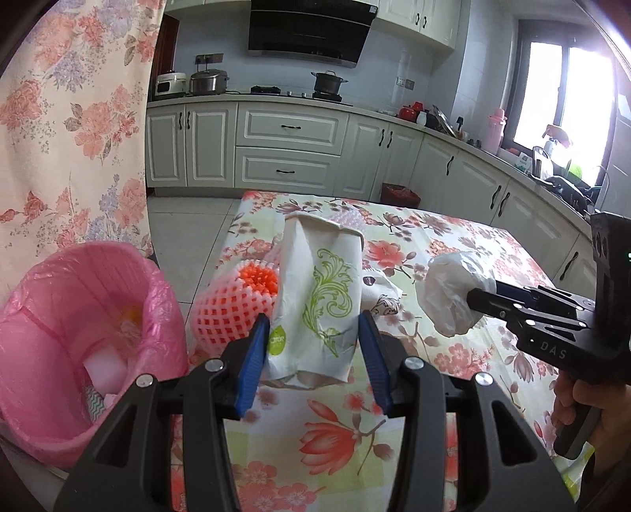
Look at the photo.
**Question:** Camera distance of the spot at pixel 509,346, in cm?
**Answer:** 25.9

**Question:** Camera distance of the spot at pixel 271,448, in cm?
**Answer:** 15.4

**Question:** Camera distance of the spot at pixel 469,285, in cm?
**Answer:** 17.3

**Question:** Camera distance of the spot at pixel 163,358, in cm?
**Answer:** 13.6

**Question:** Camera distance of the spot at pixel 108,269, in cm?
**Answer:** 21.2

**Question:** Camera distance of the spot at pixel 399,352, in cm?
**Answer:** 8.6

